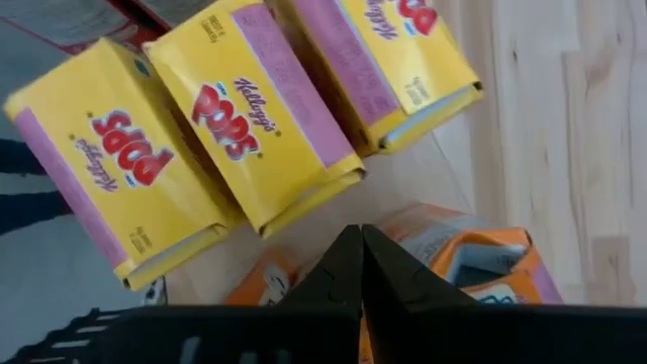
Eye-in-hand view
the spot at pixel <526, 207> depth value (centimeters)	36.8
farther item, the spot at pixel <55, 275> vs the spot at pixel <445, 73>	spot at pixel <55, 275>
depth to the spot at pixel <467, 177> (centimeters)	36.8
the spot at pixel <611, 85> vs the spot at pixel <7, 274> nearer	spot at pixel <611, 85>
